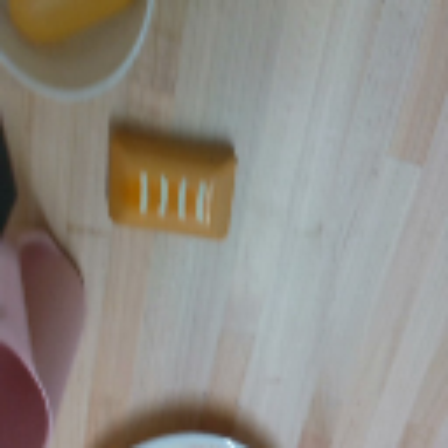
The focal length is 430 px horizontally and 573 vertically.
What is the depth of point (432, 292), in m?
0.357
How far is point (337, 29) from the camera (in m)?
0.302
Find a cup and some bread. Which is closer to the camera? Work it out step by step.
Cup: pixel (43, 341), depth ≈ 27.8 cm
Bread: pixel (173, 180), depth ≈ 31.2 cm
Depths: 27.8 < 31.2
Answer: cup
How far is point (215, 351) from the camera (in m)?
0.375
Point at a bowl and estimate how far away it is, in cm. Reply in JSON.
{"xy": [71, 57], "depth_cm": 29.4}
